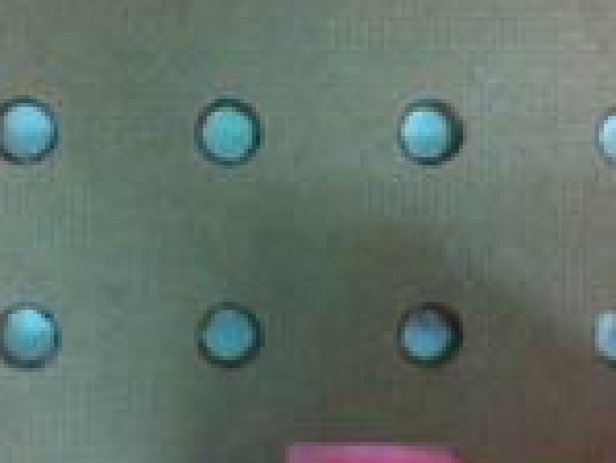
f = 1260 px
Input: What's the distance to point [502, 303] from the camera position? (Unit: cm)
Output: 16.2 centimeters.
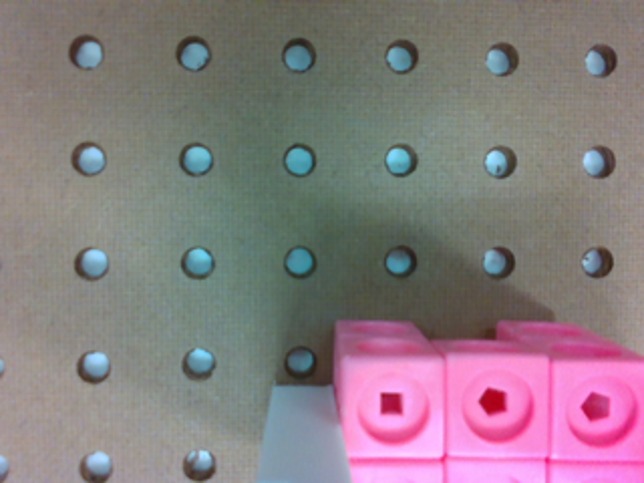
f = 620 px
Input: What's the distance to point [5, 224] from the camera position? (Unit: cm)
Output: 15.0 centimeters.
